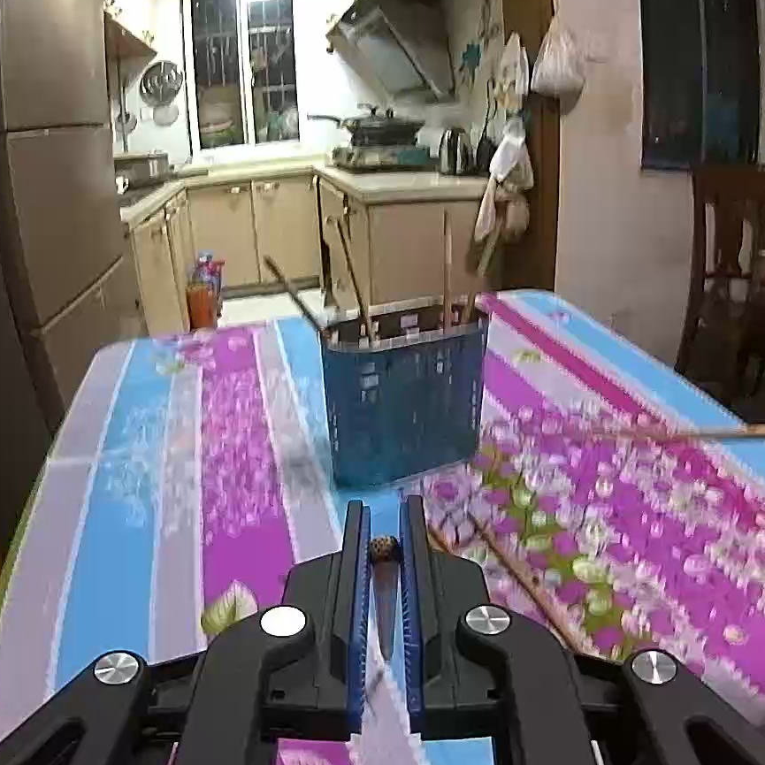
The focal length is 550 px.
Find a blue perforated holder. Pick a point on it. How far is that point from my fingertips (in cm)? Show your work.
Where the fingertips would meet: at (379, 512), depth ~ 13.1 cm
Blue perforated holder: at (405, 401), depth ~ 45.5 cm
Ahead = object depth - fingertip depth = 45.5 - 13.1 = 32.4 cm
Right of the fingertips ~ 2.1 cm
Down from the fingertips ~ -1.0 cm
Straight-line distance = sqrt(ahead**2 + right**2 + down**2) = sqrt(32.4**2 + 2.1**2 + (-1.0)**2) = 32.5 cm
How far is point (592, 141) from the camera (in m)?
1.604
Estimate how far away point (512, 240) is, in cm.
178.6
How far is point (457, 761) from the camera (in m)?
0.253
